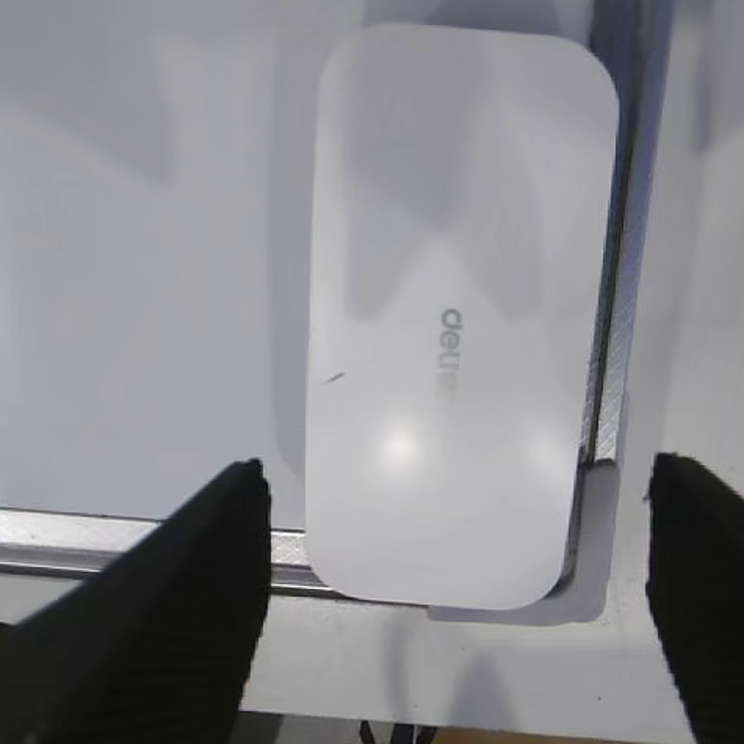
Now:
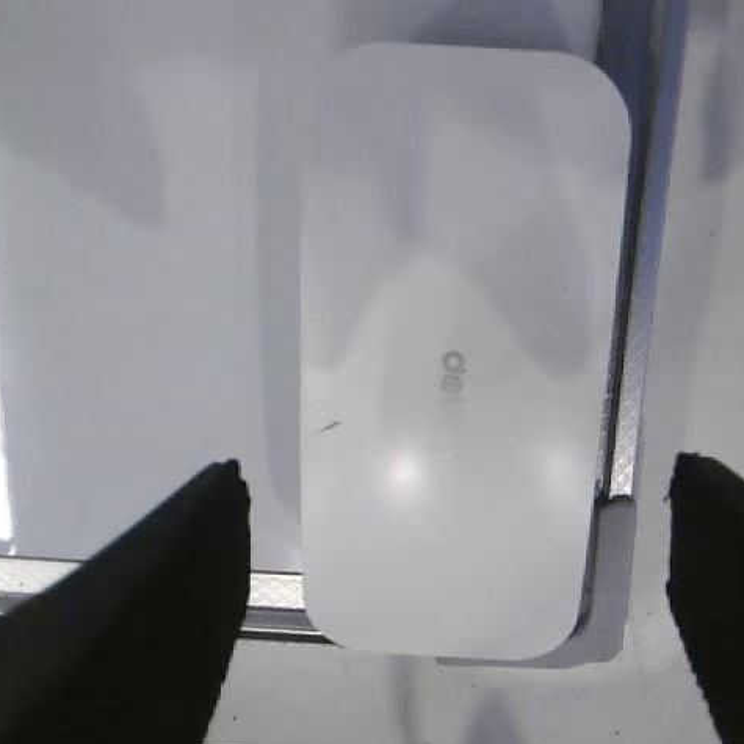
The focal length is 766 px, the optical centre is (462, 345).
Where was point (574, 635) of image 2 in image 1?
[557, 591]
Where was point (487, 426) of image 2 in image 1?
[481, 387]
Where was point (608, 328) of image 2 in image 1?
[594, 295]
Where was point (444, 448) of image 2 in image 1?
[439, 407]
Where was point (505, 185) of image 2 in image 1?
[500, 160]
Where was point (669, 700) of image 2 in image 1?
[648, 663]
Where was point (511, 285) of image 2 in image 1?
[505, 254]
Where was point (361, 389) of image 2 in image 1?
[362, 350]
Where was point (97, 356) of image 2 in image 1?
[109, 323]
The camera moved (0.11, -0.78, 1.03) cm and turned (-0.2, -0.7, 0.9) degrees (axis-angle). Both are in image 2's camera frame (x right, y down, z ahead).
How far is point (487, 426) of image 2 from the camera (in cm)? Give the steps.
Match in image 1: (481, 387)
Lens distortion: small
Corrected for the turn = (481, 387) rotated by (0.2, 0.7, -0.9) degrees = (491, 384)
Shift in y = 384 − 426 = -42 px
Pixels from centre = 384 − 345 = 39 px
Depth = (focal length × move down − pixels from centre × move ahead) ÷ shift = (766 × (-0.78) − 39 × 1.03) ÷ (-42) = (-597.48 − 40.17) ÷ (-42) = -637.65 ÷ (-42) = 15.2 cm
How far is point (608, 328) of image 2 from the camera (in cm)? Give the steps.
Match in image 1: (594, 295)
Lens distortion: small
Corrected for the turn = (594, 295) rotated by (0.2, 0.7, -0.9) degrees = (603, 290)
Shift in y = 290 − 328 = -38 px
Pixels from centre = 290 − 345 = -55 px
Depth = (focal length × move down − pixels from centre × move ahead) ÷ shift = (766 × (-0.78) − (-55) × 1.03) ÷ (-38) = (-597.48 − (-56.65)) ÷ (-38) = -540.83 ÷ (-38) = 14.2 cm
